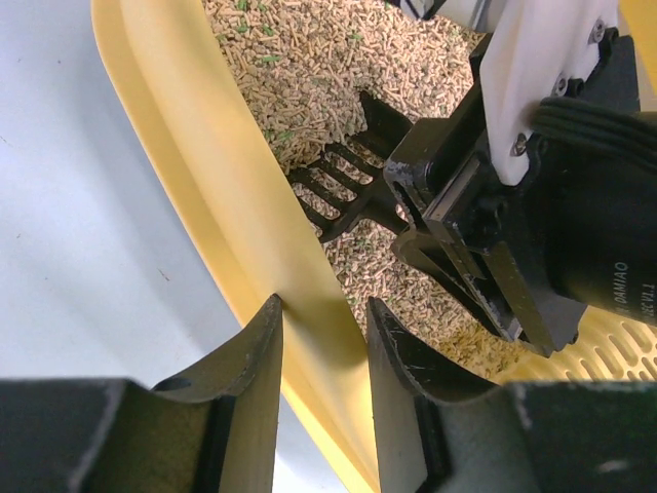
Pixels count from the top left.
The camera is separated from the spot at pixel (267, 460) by 10 centimetres.
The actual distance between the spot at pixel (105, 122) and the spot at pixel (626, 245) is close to 26 centimetres.
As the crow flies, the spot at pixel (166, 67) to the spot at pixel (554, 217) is 12 centimetres.
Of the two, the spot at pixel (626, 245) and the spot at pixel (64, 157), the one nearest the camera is the spot at pixel (626, 245).
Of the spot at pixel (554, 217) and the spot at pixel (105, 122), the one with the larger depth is the spot at pixel (105, 122).
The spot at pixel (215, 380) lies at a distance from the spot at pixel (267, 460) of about 4 centimetres.
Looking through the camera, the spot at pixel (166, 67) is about 12 centimetres away.
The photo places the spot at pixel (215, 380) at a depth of 7 centimetres.
